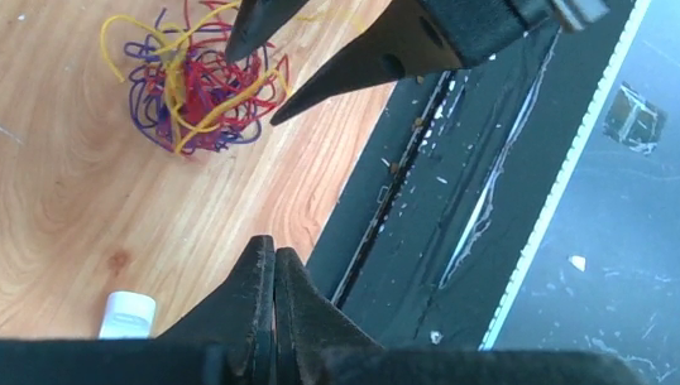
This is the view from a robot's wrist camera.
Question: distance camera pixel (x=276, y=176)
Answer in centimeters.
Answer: 37.4 centimeters, roughly.

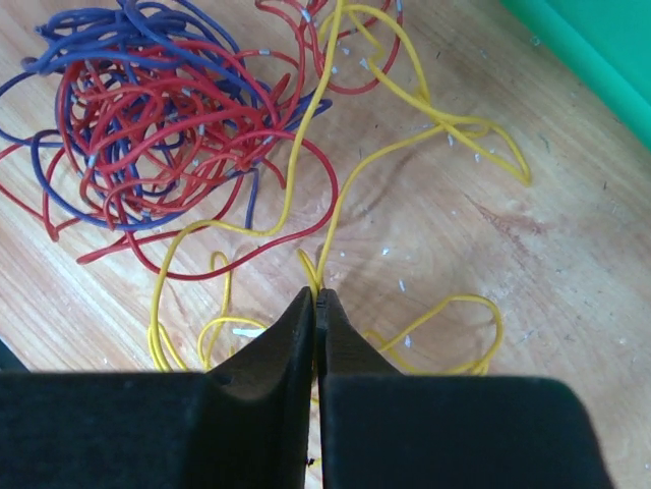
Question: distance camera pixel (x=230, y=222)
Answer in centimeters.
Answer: 17.8 centimeters, roughly.

